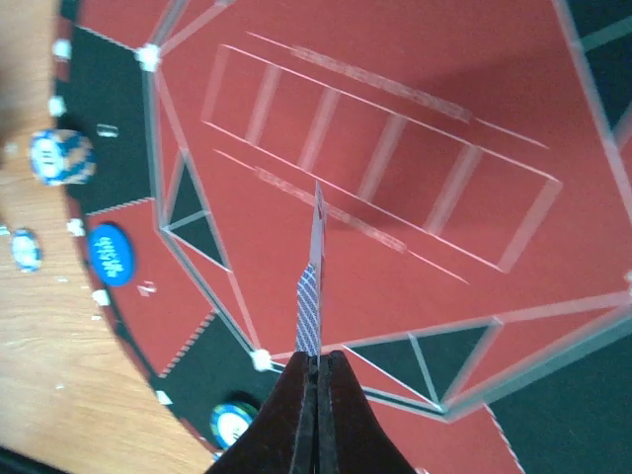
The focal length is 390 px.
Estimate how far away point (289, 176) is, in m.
0.215
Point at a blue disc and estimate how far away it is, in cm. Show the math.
Location: (111, 249)
Edges: (106, 223), (116, 285)
Size in pixels = √((116 - 106)² + (285 - 223)²) = 63 px
True size ≈ 4.8 cm
Distance = focal length × true size / size in pixels = 390 × 4.8 / 63 = 29.7 cm
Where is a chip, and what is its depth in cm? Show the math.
Location: (25, 247)
Edges: (19, 229), (33, 271)
Size in pixels = √((33 - 19)² + (271 - 229)²) = 44 px
True size ≈ 4.0 cm
Distance = focal length × true size / size in pixels = 390 × 4.0 / 44 = 35.5 cm
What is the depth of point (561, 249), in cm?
16.3
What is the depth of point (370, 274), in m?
0.204
